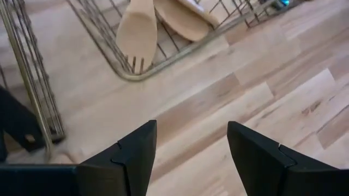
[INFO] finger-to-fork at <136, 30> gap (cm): 24
